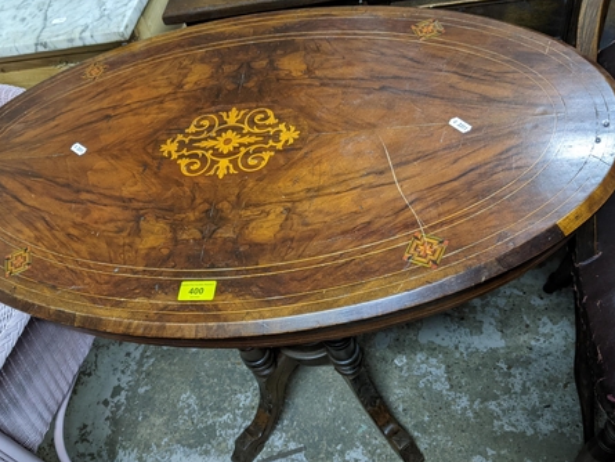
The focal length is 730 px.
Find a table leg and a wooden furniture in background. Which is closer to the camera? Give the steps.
Table leg: at (372, 399), depth ≈ 140.1 cm
Wooden furniture in background: at (462, 0), depth ≈ 159.3 cm
Depths: 140.1 < 159.3
Closer: table leg
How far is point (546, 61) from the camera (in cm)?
116.4
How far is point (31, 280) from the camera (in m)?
1.085
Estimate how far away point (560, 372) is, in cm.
145.9
